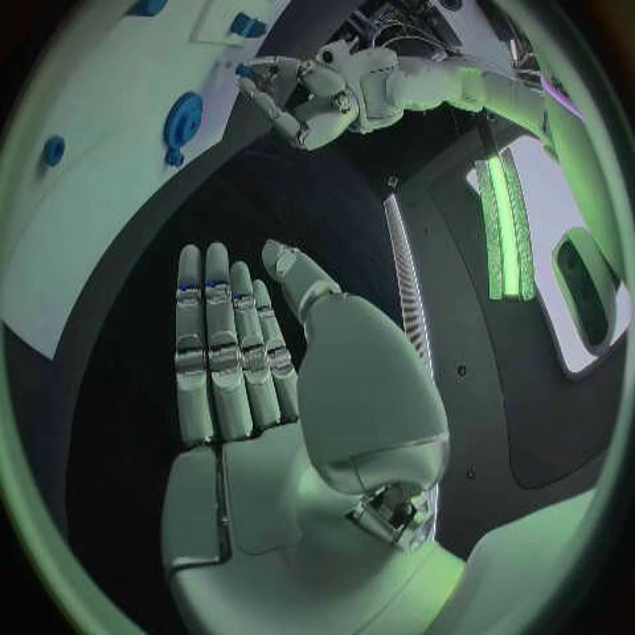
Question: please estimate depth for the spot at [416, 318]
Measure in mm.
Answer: 1691 mm.

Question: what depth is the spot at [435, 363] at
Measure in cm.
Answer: 145.2 cm.

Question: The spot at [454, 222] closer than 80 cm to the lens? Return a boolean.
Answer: False

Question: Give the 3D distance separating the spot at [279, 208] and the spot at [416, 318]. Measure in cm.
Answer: 154.7 cm.

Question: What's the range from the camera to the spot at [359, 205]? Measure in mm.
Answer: 1867 mm.

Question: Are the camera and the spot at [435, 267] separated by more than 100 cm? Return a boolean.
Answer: True

